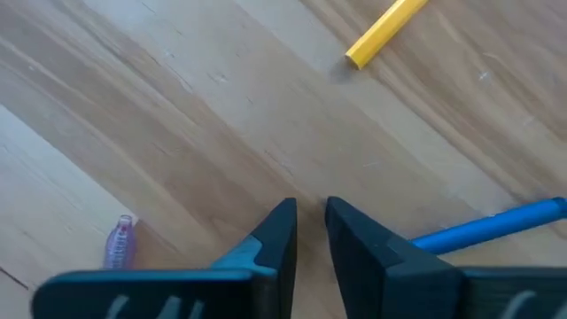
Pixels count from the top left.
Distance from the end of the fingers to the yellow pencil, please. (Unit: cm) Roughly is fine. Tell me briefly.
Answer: Estimated at 7 cm.
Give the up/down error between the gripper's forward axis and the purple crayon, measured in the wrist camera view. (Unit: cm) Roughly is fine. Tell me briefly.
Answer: Should be 1 cm down.
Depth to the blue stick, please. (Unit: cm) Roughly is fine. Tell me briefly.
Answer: Close to 10 cm.
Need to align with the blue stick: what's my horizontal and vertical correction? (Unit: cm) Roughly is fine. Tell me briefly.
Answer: Just 6 cm right and 0 cm down.
